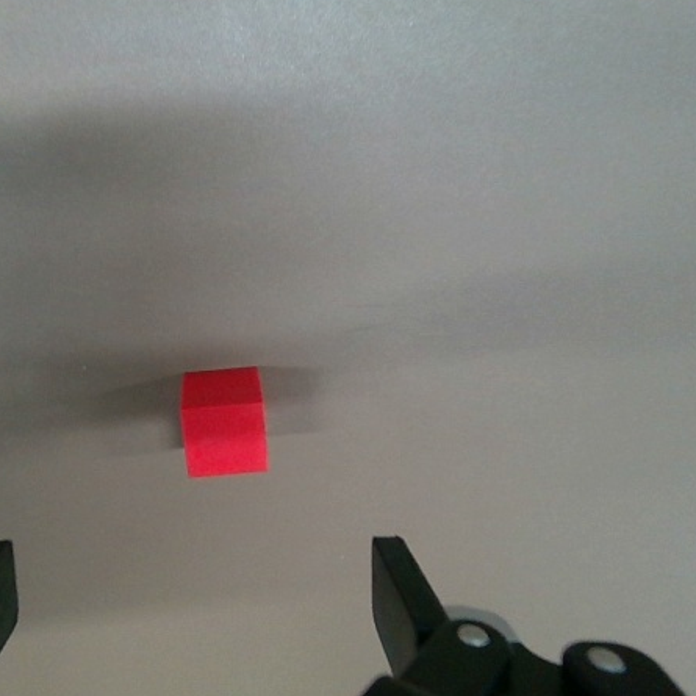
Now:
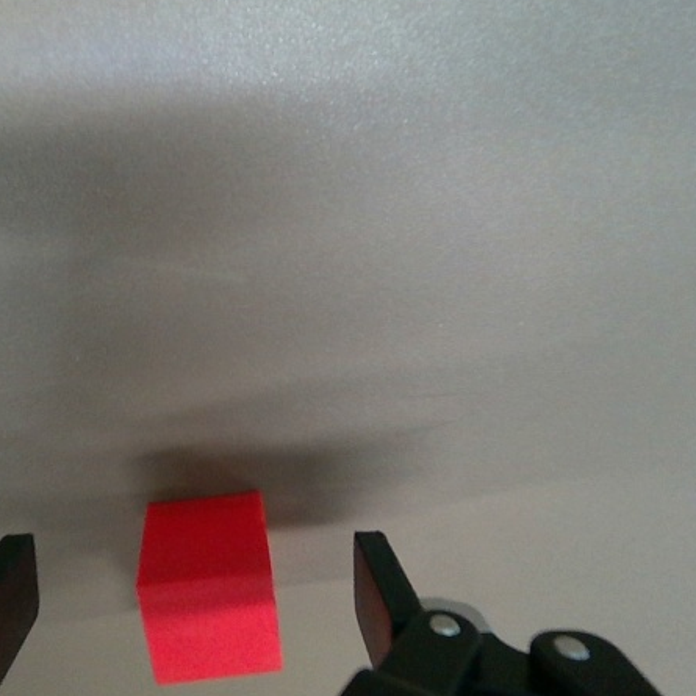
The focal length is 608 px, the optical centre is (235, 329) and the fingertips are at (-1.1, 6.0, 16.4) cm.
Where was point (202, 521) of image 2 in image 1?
[220, 380]
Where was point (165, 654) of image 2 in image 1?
[195, 455]
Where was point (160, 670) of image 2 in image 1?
[191, 466]
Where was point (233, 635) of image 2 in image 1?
[238, 445]
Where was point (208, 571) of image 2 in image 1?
[225, 403]
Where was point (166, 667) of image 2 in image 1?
[195, 464]
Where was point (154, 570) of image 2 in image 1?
[191, 402]
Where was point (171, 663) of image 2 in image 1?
[198, 462]
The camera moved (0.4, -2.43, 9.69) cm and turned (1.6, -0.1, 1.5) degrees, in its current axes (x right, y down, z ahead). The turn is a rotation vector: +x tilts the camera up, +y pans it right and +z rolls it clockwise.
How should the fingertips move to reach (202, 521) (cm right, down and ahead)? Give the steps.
In image 1: (220, 380)
Lens distortion: small
Without the rotation = (220, 380) rotated by (-1.6, 0.1, -1.5) degrees = (223, 398)
Shift in y = 398 − 521 = -123 px
Pixels from centre = 398 − 329 = 69 px
Depth = (focal length × move down − pixels from centre × move ahead) ÷ shift = (608 × (-2.43) − 69 × 9.69) ÷ (-123) = (-1477.44 − 668.61) ÷ (-123) = -2146.05 ÷ (-123) = 17.4 cm
Right of the camera = (x − centre x) × depth ÷ focal length = (202 − 235) × 17.4 ÷ 608 = -0.9 cm
Down from the camera = (y − centre y) × depth ÷ focal length = (521 − 329) × 17.4 ÷ 608 = 5.5 cm
From the fingertips = (right, down, depth) − fingertips = (-0.9, 5.5, 17.4) − (-1.1, 6.0, 16.4) = (0.2, -0.5, 1.0) cm
If I closed now, would that point be between the fingertips? maybe
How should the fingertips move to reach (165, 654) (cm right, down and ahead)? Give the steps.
In image 1: (195, 455)
Lens distortion: small
Without the rotation = (195, 455) rotated by (-1.6, 0.1, -1.5) degrees = (199, 474)
Shift in y = 474 − 654 = -180 px
Pixels from centre = 474 − 329 = 145 px
Depth = (focal length × move down − pixels from centre × move ahead) ÷ shift = (608 × (-2.43) − 145 × 9.69) ÷ (-180) = (-1477.44 − 1405.05) ÷ (-180) = -2882.49 ÷ (-180) = 16.0 cm
Right of the camera = (x − centre x) × depth ÷ focal length = (165 − 235) × 16.0 ÷ 608 = -1.8 cm
Down from the camera = (y − centre y) × depth ÷ focal length = (654 − 329) × 16.0 ÷ 608 = 8.6 cm
From the fingertips = (right, down, depth) − fingertips = (-1.8, 8.6, 16.0) − (-1.1, 6.0, 16.4) = (-0.7, 2.6, -0.4) cm
If I closed now, would that point be between the fingertips? no
